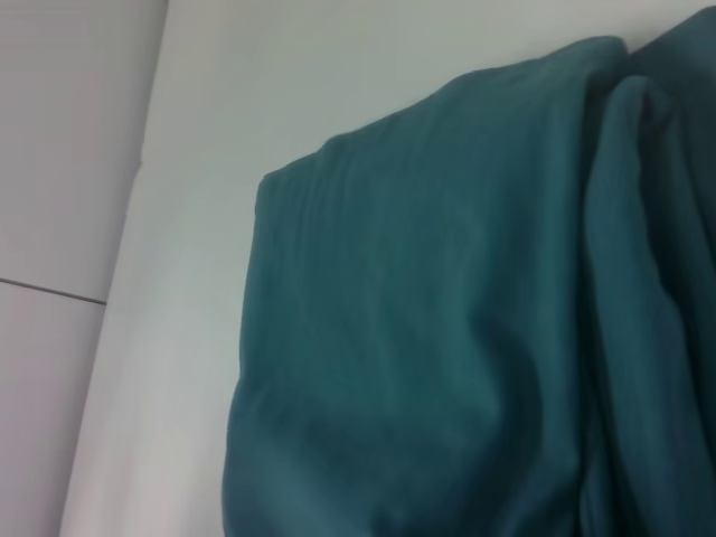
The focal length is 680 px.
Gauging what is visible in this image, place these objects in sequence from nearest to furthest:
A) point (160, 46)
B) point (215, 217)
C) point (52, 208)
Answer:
point (215, 217) < point (52, 208) < point (160, 46)

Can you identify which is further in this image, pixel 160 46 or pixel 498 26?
pixel 160 46

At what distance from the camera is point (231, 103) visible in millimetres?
581

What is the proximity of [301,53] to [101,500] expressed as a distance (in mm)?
424

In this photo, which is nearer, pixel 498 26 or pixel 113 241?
pixel 498 26

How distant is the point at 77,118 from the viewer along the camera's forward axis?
774 millimetres

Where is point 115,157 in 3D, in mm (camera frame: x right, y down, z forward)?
(-290, -133, 797)

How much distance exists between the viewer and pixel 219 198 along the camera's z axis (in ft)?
1.80

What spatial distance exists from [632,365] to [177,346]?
41.4 centimetres

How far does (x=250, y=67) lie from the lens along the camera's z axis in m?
0.56

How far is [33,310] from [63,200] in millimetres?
125

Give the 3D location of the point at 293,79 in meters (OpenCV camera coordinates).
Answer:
(-0.050, -0.136, 0.483)

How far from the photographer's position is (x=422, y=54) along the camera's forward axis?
0.36 meters

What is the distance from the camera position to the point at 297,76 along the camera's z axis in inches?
18.87

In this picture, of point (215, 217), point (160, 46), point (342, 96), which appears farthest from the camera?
point (160, 46)

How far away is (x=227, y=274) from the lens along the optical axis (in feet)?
1.64

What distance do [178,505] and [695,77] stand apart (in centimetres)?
40.9

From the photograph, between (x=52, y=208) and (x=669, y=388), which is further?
(x=52, y=208)

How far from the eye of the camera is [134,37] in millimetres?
827

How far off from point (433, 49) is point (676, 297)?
196mm

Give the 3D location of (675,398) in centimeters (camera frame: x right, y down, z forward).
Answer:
(8.9, 3.7, 19.6)

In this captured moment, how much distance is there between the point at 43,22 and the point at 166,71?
14.0cm

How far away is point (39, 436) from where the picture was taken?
2.353 feet
